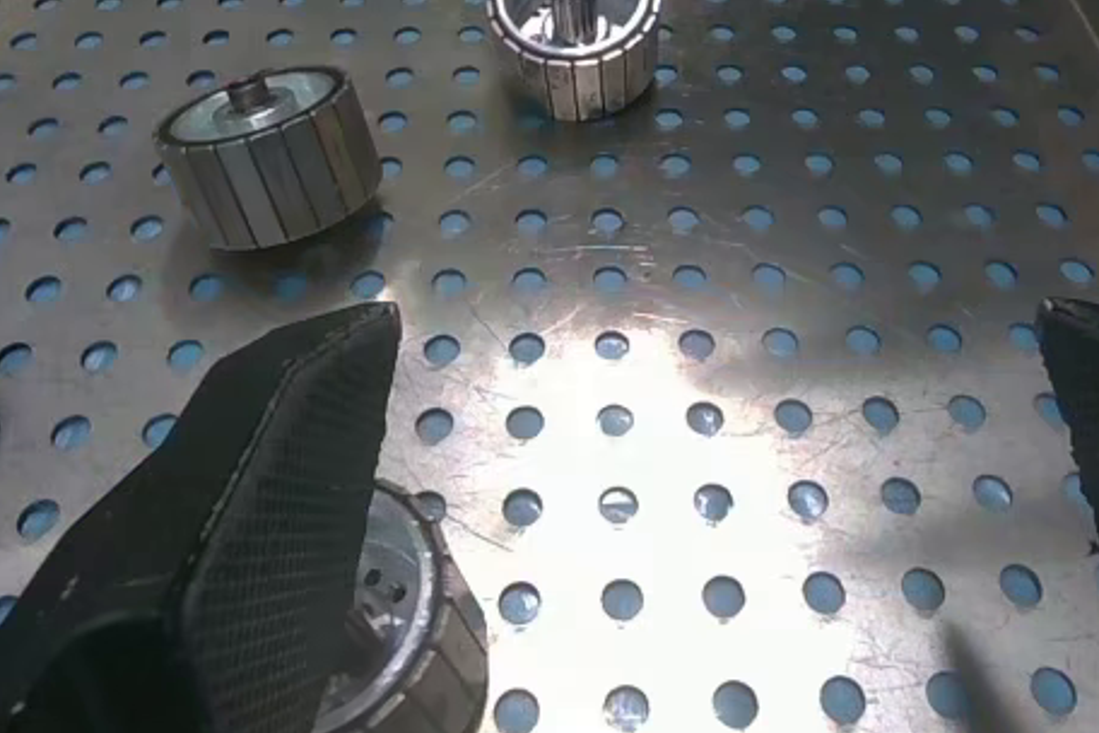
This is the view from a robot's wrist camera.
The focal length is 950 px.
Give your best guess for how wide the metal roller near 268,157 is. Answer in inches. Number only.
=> 1.4
